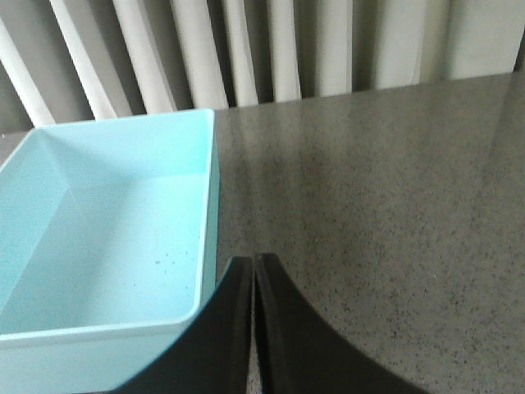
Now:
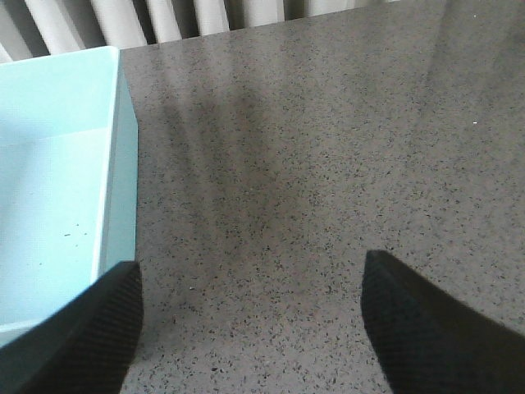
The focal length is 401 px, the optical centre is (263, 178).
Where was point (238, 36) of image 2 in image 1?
[309, 104]
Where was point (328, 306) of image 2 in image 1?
[393, 349]
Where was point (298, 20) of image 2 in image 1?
[365, 92]
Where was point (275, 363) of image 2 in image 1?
out of view
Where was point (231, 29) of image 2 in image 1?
[303, 97]
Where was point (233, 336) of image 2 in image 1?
hidden
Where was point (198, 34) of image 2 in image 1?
[273, 101]
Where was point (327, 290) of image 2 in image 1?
[392, 335]
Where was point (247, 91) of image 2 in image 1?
[317, 151]
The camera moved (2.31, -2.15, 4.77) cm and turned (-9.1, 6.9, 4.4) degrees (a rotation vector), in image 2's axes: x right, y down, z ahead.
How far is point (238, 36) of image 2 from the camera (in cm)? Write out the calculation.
Same point in image 1: (309, 104)
Lens distortion: small
Without the rotation = (309, 104) rotated by (9.1, -6.9, -4.4) degrees = (253, 35)
Disparity in x = 253 - 238 = 15 px
Pixels from centre = 253 - 263 = -10 px
Depth = (focal length * move right - pixels from centre * move ahead) / disparity = (401 * 2.31 - (-10) * 4.77) / 15 = (926.31 - (-47.7)) / 15 = 974.01 / 15 = 64.9 cm
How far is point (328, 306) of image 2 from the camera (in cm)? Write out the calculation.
Same point in image 1: (393, 349)
Lens distortion: small
Without the rotation = (393, 349) rotated by (9.1, -6.9, -4.4) degrees = (346, 266)
Disparity in y = 266 - 306 = -40 px
Pixels from centre = 266 - 178 = 88 px
Depth = (focal length * move down - pixels from centre * move ahead) / disparity = (401 * (-2.15) - 88 * 4.77) / (-40) = (-862.15 - 419.76) / (-40) = -1281.91 / (-40) = 32.0 cm
